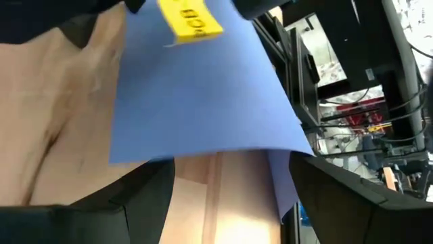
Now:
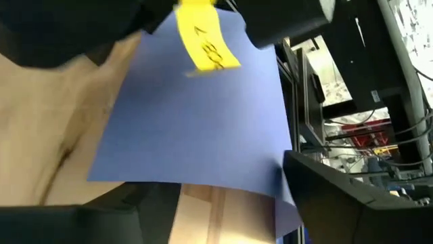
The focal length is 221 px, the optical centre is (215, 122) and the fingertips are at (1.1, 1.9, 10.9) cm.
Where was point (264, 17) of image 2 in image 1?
out of view
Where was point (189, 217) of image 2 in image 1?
[185, 201]
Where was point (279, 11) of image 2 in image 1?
out of view
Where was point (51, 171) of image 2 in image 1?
[38, 160]
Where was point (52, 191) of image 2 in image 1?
[39, 181]
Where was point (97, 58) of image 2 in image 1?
[78, 40]
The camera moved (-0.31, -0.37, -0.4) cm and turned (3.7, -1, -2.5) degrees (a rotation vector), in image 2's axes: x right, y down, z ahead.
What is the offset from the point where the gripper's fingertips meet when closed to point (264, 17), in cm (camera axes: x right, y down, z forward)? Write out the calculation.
Match in image 1: out of view, so can't triangulate
Depth by eye ≈ 9.5 cm
Right of the camera = (x - centre x) × depth / focal length = (264 - 215) × 9.5 / 221 = 2.1 cm
Down from the camera = (y - centre y) × depth / focal length = (17 - 122) × 9.5 / 221 = -4.5 cm
From the fingertips = (right, down, depth) - fingertips = (2.1, -4.5, 9.5) - (1.1, 1.9, 10.9) = (1.0, -6.4, -1.4) cm
Between the fingers? no
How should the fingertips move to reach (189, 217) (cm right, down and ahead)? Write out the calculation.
Match in image 1: (185, 201)
Lens distortion: small
Corrected for the turn = (185, 201) rotated by (-3.7, 1, 2.5) degrees = (184, 216)
Shift in x = 184 - 189 = -5 px, too small to triangulate
Depth by eye ≈ 17.7 cm
Right of the camera = (x - centre x) × depth / focal length = (189 - 215) × 17.7 / 221 = -2.1 cm
Down from the camera = (y - centre y) × depth / focal length = (217 - 122) × 17.7 / 221 = 7.6 cm
From the fingertips = (right, down, depth) - fingertips = (-2.1, 7.6, 17.7) - (1.1, 1.9, 10.9) = (-3.2, 5.7, 6.8) cm
Between the fingers? no
